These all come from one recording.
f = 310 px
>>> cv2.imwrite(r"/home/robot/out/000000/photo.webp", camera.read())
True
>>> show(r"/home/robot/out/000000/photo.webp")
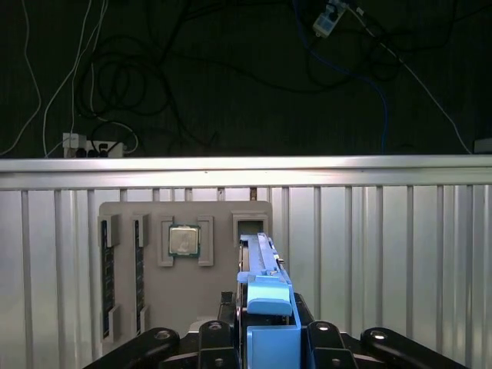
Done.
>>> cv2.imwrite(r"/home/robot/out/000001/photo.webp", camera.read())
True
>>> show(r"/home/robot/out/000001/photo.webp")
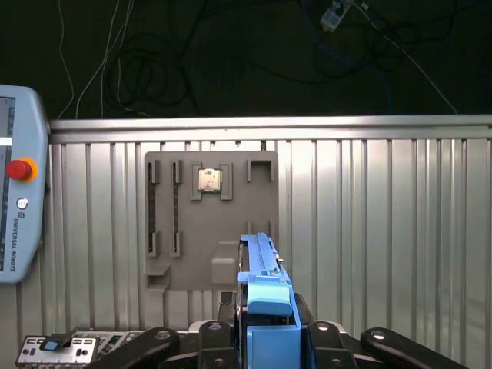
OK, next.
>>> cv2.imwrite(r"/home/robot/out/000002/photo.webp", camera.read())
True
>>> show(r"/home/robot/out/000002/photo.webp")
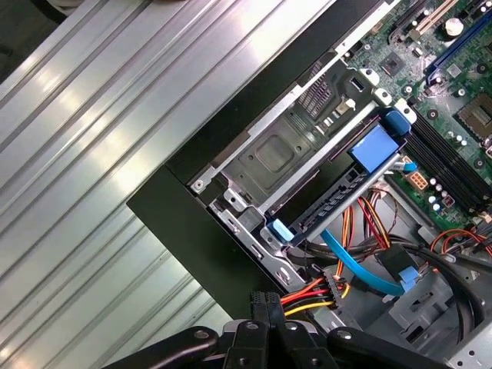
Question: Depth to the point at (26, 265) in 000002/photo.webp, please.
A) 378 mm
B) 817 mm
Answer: A

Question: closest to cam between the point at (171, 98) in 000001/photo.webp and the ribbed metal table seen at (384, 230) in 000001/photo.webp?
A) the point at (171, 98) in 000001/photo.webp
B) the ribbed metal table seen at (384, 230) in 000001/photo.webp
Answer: B

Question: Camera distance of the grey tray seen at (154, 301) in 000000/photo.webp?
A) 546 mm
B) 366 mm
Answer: B

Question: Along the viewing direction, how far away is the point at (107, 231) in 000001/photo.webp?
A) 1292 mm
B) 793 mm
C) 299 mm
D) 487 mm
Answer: D

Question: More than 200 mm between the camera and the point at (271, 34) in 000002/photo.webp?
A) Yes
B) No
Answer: A

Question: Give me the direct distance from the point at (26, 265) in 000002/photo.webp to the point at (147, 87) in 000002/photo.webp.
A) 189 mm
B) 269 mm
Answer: B

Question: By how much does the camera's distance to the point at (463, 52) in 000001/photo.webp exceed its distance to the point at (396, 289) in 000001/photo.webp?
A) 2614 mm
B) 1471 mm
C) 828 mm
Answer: C

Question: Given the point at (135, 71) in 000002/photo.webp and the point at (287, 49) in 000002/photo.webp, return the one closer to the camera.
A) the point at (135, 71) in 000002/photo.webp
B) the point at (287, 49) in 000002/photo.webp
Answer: B

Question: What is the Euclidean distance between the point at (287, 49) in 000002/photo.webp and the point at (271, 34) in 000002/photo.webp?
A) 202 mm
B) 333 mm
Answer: A

